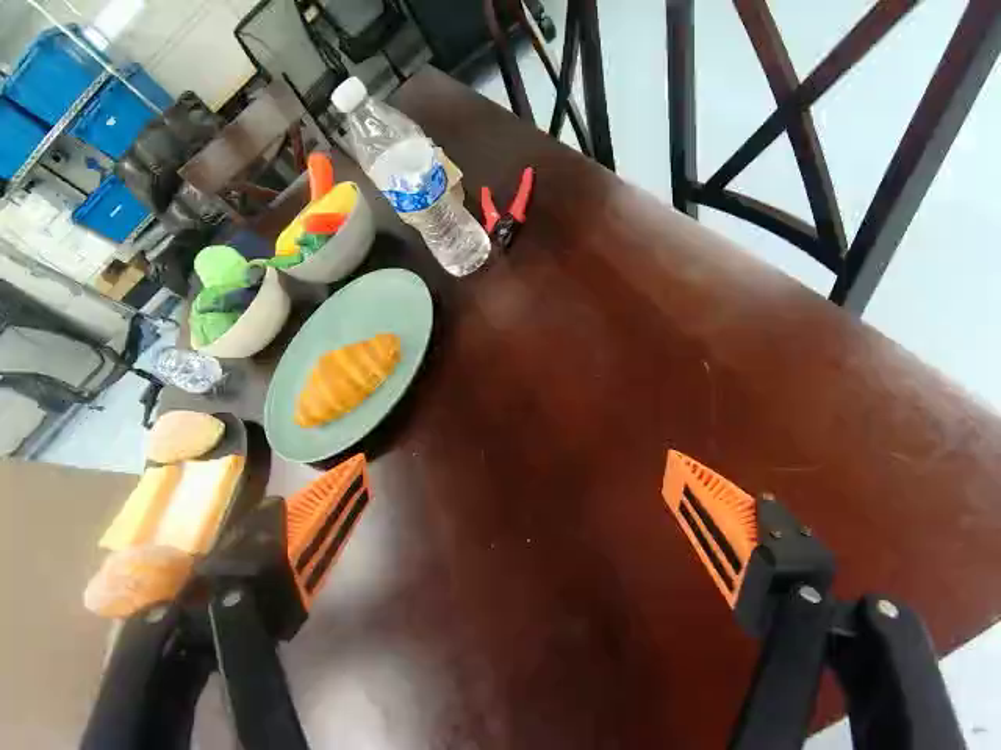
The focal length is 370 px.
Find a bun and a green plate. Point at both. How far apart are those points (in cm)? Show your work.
Bun: pixel (185, 436), depth ≈ 46.8 cm
Green plate: pixel (404, 302), depth ≈ 43.5 cm
Offset across the image ≈ 33.1 cm
Depth offset = 46.8 - 43.5 = 3.3 cm
Total distance = sqrt(offset across the image^2 + depth offset^2) = sqrt(33.1^2 + 3.3^2) = 33.3 cm
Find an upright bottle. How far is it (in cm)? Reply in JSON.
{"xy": [410, 183], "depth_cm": 33.2}
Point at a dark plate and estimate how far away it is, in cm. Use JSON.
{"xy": [252, 489], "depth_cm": 42.4}
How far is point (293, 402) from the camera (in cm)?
44.7
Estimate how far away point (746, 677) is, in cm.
17.8
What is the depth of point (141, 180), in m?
2.127
